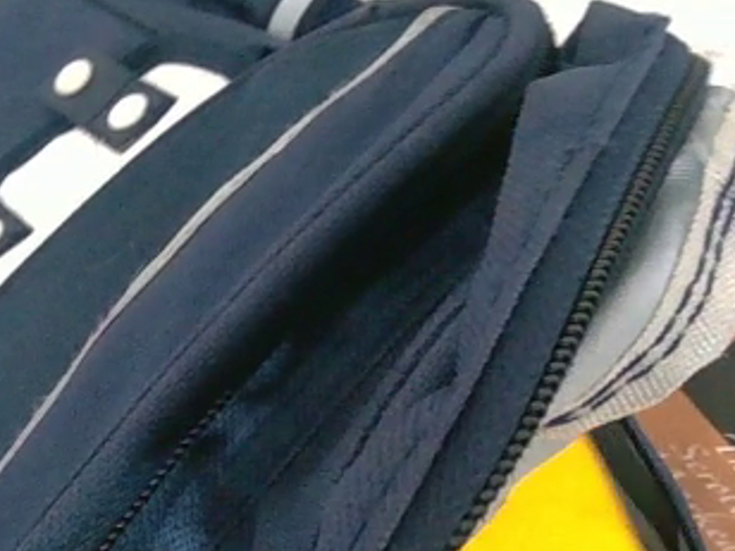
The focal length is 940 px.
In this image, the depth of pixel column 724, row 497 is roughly 39 centimeters.
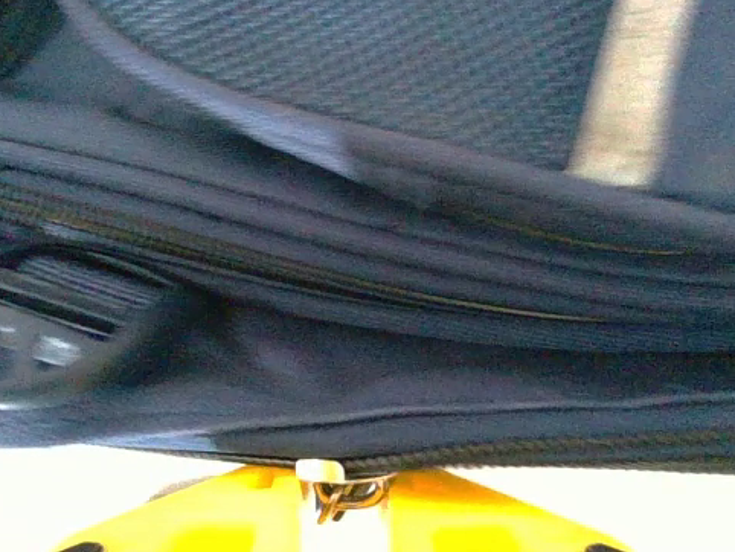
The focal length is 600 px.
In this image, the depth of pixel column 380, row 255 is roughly 10 centimeters.
